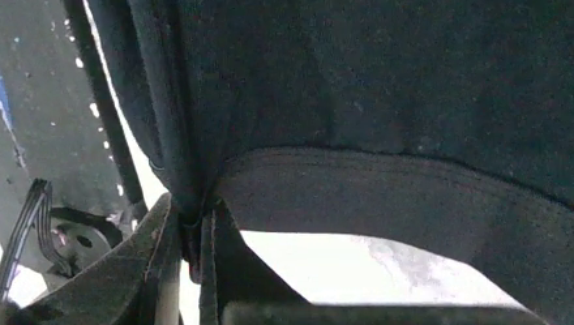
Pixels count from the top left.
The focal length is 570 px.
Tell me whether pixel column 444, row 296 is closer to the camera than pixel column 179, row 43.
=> no
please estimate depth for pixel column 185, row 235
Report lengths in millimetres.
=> about 116 mm
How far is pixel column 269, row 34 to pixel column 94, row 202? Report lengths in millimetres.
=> about 147 mm
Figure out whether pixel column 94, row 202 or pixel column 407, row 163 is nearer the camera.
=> pixel column 407, row 163
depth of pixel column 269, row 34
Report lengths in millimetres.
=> about 147 mm
